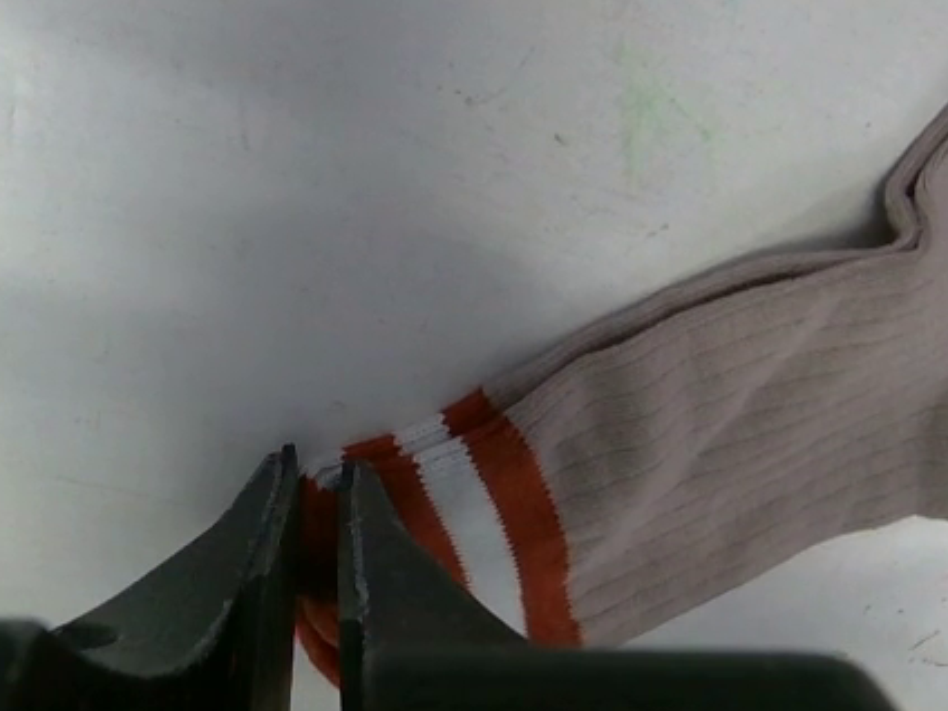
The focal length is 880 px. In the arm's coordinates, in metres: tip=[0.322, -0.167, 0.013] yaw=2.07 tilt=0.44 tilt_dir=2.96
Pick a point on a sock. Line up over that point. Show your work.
Sock: pixel (788, 401)
Spot straight below the gripper: (316, 457)
Gap right in the image ≈ 0.095 m
Gap up in the image ≈ -0.001 m
Image right, in the arm's axes = (cos(yaw), sin(yaw)) = (cos(2.07), sin(2.07)) = (-0.479, 0.878)
Image up, in the arm's axes = (-sin(yaw), cos(yaw)) = (-0.878, -0.479)
Move = gap right × image right + gap up × image up = 0.095 × (-0.479, 0.878) + (-0.001) × (-0.878, -0.479) = (-0.045, 0.084) m
Goal = tip + move = (0.322, -0.167) + (-0.045, 0.084) = (0.277, -0.083) m
Length of the move = √((-0.045)² + 0.084²) = 0.095 m
Lined up before the move (within 0.02 m)? 0.095 ≥ 0.02, so no
